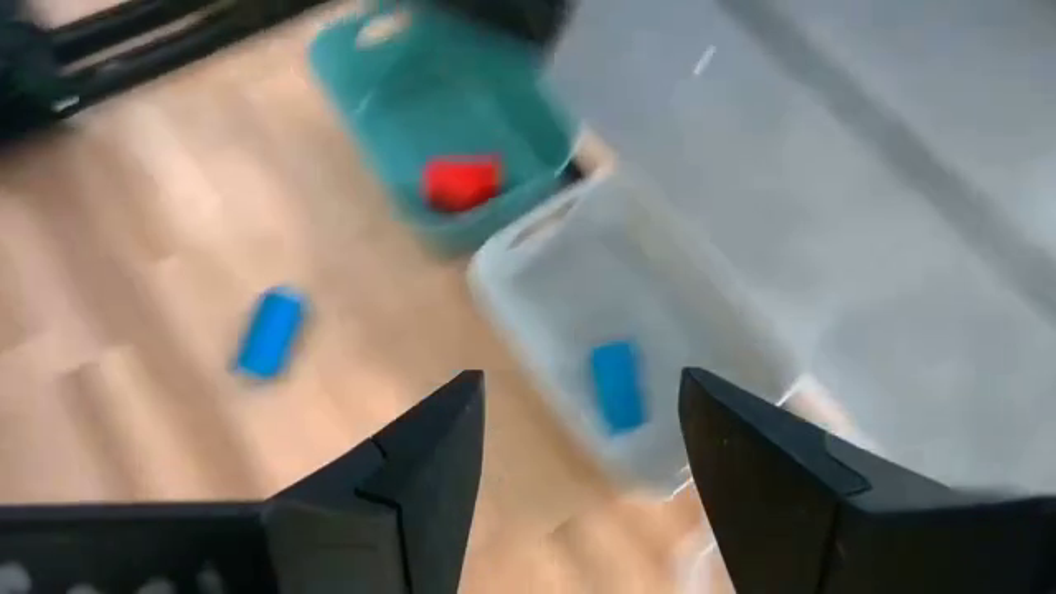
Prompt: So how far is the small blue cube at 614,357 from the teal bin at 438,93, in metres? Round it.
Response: 0.29 m

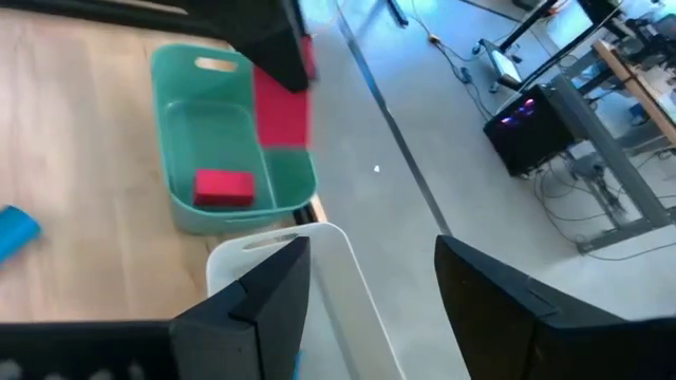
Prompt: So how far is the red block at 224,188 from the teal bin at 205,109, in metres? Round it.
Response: 0.14 m

